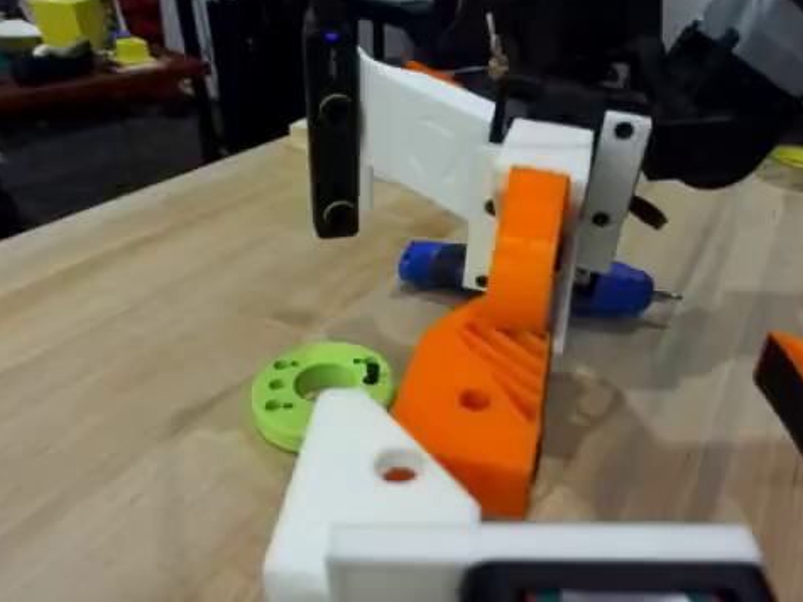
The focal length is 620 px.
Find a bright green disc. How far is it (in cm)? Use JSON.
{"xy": [315, 367], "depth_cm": 40.0}
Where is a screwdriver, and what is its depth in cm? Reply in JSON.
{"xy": [614, 295], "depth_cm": 47.5}
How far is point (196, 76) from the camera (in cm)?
145.4
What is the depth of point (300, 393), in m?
0.39
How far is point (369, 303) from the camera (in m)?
0.50
